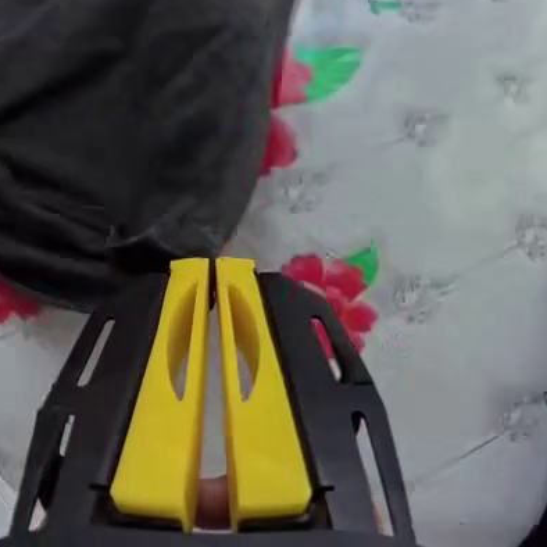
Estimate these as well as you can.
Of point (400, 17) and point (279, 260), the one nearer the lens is point (279, 260).
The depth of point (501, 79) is 13 in.
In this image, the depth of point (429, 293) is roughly 11 in.
